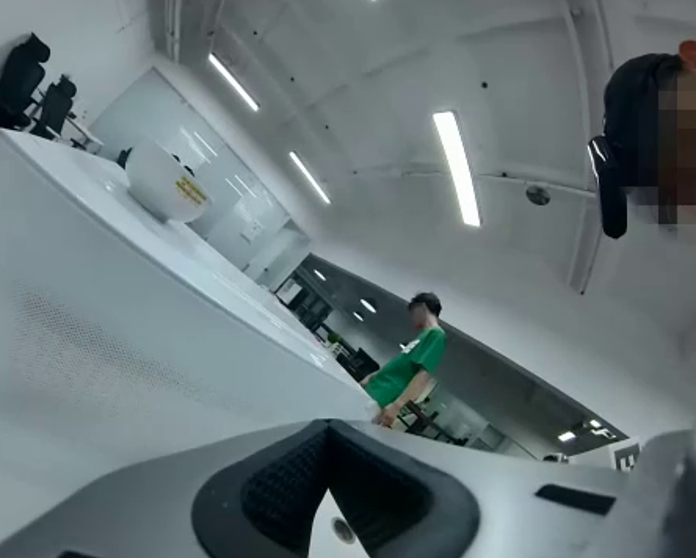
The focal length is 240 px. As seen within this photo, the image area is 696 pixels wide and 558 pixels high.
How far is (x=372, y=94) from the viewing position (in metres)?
3.02

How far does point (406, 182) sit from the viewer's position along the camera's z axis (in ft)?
12.91

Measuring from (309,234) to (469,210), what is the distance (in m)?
4.20

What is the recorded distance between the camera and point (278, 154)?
196.78 inches

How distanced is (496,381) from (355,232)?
4.13 meters

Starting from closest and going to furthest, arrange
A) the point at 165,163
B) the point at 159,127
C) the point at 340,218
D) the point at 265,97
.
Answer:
1. the point at 165,163
2. the point at 159,127
3. the point at 265,97
4. the point at 340,218

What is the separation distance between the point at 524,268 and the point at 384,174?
8.976 ft

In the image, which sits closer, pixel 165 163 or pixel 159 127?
pixel 165 163

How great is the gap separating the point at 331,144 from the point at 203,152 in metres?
2.58

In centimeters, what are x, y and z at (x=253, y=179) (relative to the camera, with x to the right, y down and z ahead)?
(-202.4, -222.1, 480.3)

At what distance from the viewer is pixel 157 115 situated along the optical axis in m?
3.23

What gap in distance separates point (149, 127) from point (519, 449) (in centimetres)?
894.5

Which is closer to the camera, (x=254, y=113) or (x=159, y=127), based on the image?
(x=159, y=127)

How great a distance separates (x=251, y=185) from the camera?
4820mm

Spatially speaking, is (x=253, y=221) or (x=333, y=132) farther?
(x=253, y=221)

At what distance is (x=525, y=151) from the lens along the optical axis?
7.058 ft

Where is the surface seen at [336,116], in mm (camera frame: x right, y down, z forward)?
(-160, -2905, 3862)

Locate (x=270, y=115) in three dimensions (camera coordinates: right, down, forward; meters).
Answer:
(-1.627, -3.679, 4.611)

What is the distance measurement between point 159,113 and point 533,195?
5.76 metres

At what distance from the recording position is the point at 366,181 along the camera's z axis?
4.68m

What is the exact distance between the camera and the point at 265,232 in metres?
5.29

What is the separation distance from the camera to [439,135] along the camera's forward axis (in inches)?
73.55

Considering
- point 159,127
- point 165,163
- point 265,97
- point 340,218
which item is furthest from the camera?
point 340,218
